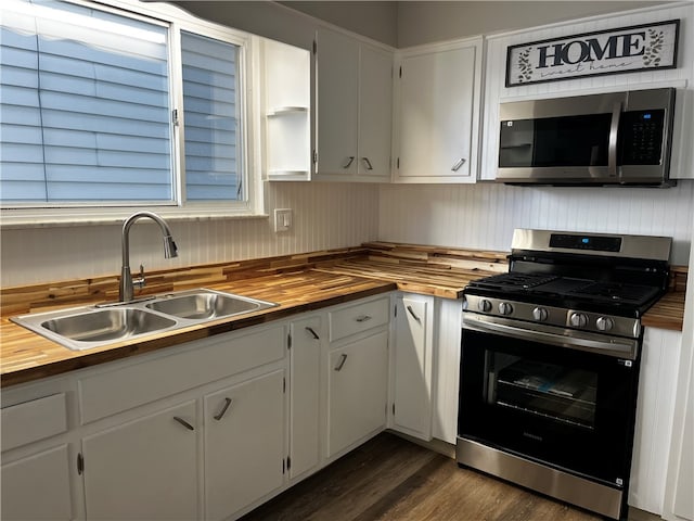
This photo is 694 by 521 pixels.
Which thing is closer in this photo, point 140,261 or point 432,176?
point 140,261

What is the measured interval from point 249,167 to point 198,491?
152 centimetres

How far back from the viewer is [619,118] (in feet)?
7.20

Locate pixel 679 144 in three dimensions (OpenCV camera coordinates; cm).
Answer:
(137, -48, 217)

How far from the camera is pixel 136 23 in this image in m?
2.17

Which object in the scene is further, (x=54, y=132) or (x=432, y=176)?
(x=432, y=176)

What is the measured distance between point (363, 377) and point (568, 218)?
1312 millimetres

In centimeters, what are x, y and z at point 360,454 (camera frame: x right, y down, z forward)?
(7, 97, 264)

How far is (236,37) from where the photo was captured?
252cm

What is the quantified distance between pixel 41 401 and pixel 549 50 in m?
2.49

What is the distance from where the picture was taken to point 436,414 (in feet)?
8.48

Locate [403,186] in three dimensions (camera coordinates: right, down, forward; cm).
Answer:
(36, -47, 331)

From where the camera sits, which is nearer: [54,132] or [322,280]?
[54,132]

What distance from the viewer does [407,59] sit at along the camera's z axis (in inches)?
116

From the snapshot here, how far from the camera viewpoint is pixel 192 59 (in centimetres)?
238

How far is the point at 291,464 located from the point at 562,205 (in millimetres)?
1817

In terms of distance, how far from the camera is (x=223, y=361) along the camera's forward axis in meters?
1.83

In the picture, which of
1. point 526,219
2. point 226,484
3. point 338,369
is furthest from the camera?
point 526,219

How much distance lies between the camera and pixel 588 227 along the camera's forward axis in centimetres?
263

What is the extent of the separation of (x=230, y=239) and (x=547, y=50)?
176cm

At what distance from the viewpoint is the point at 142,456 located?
162 cm

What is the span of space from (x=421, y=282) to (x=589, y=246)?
84cm

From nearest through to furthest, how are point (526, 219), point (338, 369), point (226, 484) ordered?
point (226, 484)
point (338, 369)
point (526, 219)
